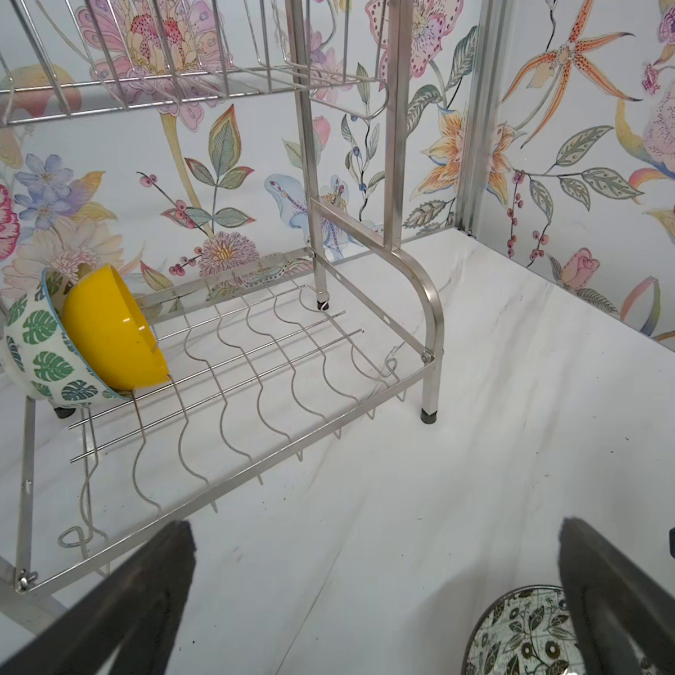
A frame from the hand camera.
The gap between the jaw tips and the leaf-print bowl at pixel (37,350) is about 304 millimetres.
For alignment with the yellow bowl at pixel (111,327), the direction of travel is left.
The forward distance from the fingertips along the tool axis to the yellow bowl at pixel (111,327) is 207 millimetres.
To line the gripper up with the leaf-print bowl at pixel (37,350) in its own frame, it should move 241 millimetres left and 48 millimetres down.
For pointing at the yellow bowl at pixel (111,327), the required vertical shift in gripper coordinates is down.
